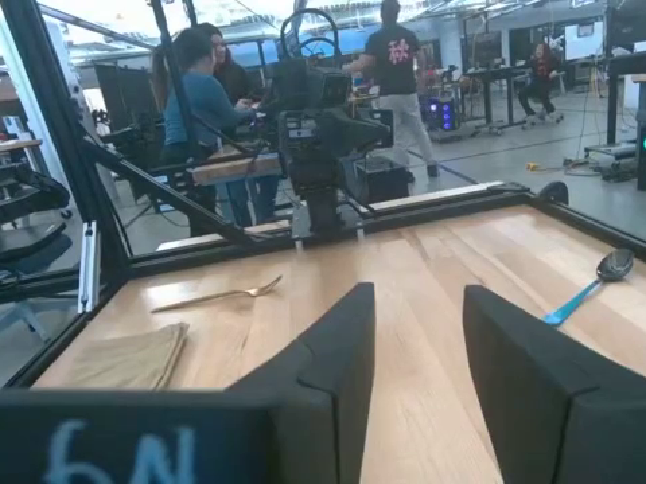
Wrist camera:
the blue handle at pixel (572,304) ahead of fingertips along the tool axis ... 12.4 inches
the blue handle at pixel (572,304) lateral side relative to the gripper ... Right
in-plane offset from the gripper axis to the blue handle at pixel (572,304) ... Right: 8.1 inches, down: 6.7 inches
